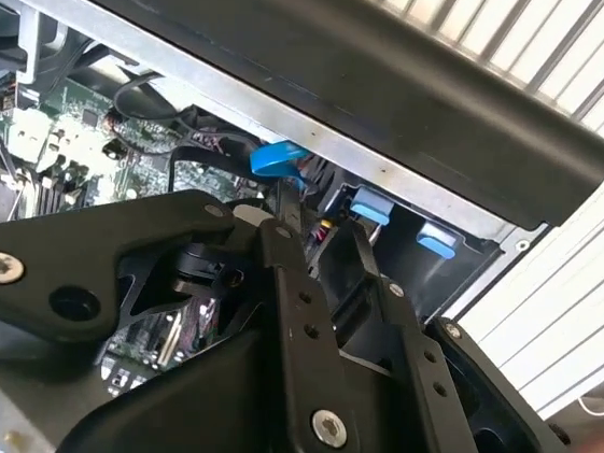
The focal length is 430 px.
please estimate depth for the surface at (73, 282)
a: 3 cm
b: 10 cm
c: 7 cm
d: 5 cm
c

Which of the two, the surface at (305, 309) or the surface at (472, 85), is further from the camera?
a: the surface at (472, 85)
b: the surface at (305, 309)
a

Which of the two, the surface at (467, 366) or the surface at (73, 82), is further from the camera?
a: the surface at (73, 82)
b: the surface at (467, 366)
a

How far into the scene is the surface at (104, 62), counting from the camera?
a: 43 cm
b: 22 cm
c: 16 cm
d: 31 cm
d

